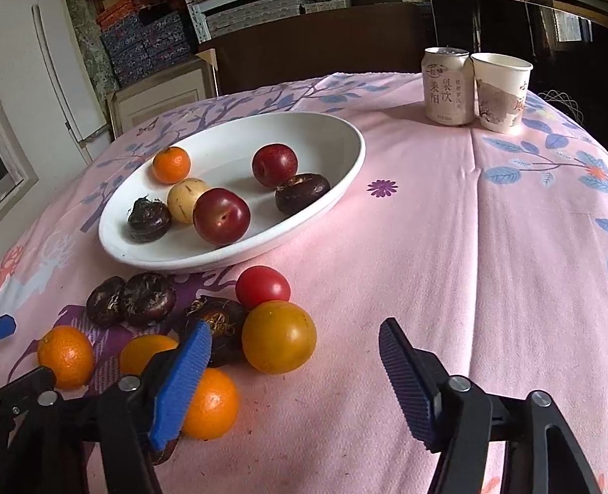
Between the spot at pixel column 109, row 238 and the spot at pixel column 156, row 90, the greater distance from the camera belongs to the spot at pixel column 156, row 90.
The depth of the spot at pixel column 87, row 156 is 119.9 centimeters.
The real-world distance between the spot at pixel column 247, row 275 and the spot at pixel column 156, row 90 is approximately 135.2 centimeters.
